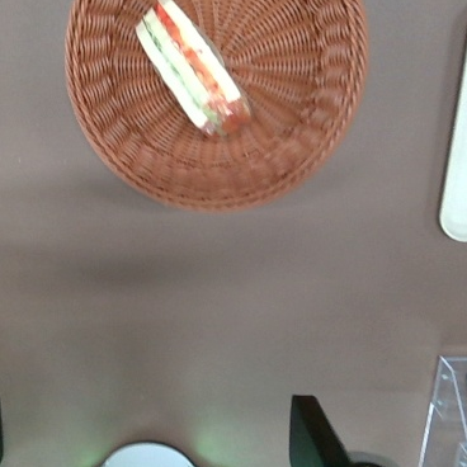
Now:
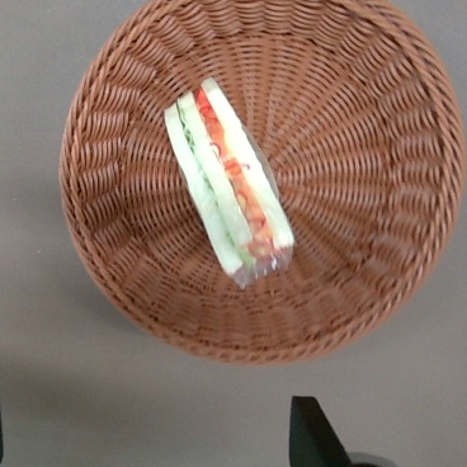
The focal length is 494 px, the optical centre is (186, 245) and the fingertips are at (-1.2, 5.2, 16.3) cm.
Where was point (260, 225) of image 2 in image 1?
[215, 88]
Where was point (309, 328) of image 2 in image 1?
[277, 173]
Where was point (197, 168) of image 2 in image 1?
[165, 61]
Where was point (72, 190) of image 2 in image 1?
[80, 102]
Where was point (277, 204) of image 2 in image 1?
[225, 74]
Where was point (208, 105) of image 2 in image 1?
[166, 14]
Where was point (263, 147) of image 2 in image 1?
[214, 40]
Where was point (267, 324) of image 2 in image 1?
[246, 178]
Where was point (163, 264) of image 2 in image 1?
[159, 150]
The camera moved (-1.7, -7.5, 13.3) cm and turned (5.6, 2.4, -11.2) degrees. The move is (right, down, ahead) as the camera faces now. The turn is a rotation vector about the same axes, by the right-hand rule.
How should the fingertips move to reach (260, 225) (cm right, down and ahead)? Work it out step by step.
In image 1: (215, 88)
Lens distortion: small
Without the rotation = (215, 88) rotated by (-5.6, -2.4, 11.2) degrees = (218, 146)
Shift in y = 146 - 225 = -79 px
Pixels from centre = 146 - 245 = -99 px
Depth = (focal length · move down - pixels from centre · move ahead) / shift = (494 · (-7.5) - (-99) · 13.3) / (-79) = (-3705 - (-1316.7)) / (-79) = -2388.3 / (-79) = 30.2 cm
Right of the camera = (x - centre x) · depth / focal length = (260 - 186) · 30.2 / 494 = 4.5 cm
Down from the camera = (y - centre y) · depth / focal length = (225 - 245) · 30.2 / 494 = -1.2 cm
Offset = (right, down, depth) - fingertips = (4.5, -1.2, 30.2) - (-1.2, 5.2, 16.3) = (5.7, -6.4, 13.9) cm
Between the fingers? no
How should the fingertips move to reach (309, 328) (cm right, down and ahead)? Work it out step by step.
In image 1: (277, 173)
Lens distortion: small
Without the rotation = (277, 173) rotated by (-5.6, -2.4, 11.2) degrees = (263, 239)
Shift in y = 239 - 328 = -89 px
Pixels from centre = 239 - 245 = -6 px
Depth = (focal length · move down - pixels from centre · move ahead) / shift = (494 · (-7.5) - (-6) · 13.3) / (-89) = (-3705 - (-79.8)) / (-89) = -3625.2 / (-89) = 40.7 cm
Right of the camera = (x - centre x) · depth / focal length = (309 - 186) · 40.7 / 494 = 10.1 cm
Down from the camera = (y - centre y) · depth / focal length = (328 - 245) · 40.7 / 494 = 6.8 cm
Offset = (right, down, depth) - fingertips = (10.1, 6.8, 40.7) - (-1.2, 5.2, 16.3) = (11.3, 1.6, 24.4) cm
Between the fingers? no
